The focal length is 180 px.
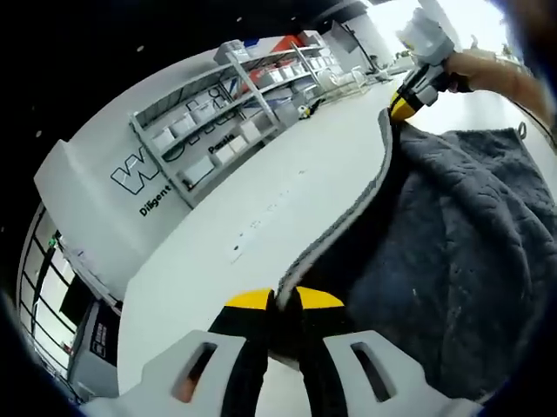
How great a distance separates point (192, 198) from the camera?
1.926 meters

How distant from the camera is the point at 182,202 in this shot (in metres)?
2.184

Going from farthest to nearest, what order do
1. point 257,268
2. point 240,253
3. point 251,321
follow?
point 240,253 > point 257,268 > point 251,321

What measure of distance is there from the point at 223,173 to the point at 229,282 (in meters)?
2.302

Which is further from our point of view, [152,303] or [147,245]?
[147,245]

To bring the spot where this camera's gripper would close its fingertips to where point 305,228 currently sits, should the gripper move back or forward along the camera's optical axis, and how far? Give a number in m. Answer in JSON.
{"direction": "forward", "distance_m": 0.140}

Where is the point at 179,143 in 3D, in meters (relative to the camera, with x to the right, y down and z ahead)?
(-1.391, -0.883, 2.113)

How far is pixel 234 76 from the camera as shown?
2462 mm

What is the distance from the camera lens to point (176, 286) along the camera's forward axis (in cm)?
33.7

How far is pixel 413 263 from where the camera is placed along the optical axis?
0.396 feet

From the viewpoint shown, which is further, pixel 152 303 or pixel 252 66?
pixel 252 66

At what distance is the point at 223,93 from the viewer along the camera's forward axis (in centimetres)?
241.7

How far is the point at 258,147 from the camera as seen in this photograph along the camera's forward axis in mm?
2672

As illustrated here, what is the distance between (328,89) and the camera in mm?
1022

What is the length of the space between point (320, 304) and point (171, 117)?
9.145 ft

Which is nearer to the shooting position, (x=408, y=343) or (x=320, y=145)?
(x=408, y=343)

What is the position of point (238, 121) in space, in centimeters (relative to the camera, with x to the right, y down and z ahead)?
(-69.0, -138.9, 263.6)

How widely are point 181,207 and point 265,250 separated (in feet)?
7.593

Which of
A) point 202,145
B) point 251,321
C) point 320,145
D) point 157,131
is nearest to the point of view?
point 251,321

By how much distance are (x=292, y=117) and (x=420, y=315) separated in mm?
2691

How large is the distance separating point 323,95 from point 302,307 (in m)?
1.305

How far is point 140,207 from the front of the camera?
1828 mm

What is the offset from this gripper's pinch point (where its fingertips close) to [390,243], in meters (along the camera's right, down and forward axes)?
(0.100, -0.019, 0.021)

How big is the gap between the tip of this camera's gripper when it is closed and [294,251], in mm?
116

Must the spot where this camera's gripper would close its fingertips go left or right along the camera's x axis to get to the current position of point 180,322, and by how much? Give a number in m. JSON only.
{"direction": "left", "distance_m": 0.169}

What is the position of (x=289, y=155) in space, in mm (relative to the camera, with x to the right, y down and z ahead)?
(23, -179, 608)

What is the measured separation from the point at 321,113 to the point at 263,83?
2149mm
